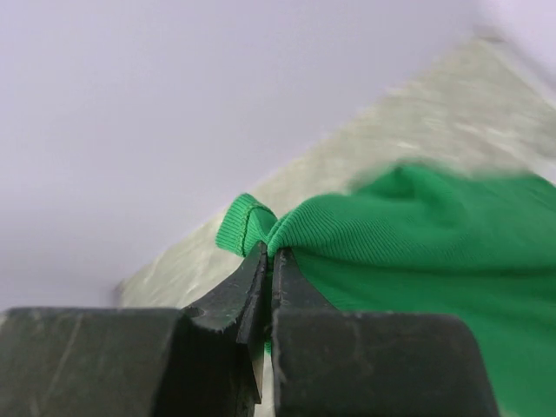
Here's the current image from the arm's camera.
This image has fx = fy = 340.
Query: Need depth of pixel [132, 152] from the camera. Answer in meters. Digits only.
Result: 0.666
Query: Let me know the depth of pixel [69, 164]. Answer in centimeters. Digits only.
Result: 65.0
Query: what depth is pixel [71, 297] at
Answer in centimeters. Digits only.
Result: 92.7
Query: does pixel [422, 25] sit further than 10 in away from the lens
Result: yes
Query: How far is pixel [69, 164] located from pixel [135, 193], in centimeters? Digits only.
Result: 14.7
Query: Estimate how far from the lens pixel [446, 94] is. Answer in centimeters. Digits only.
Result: 62.6
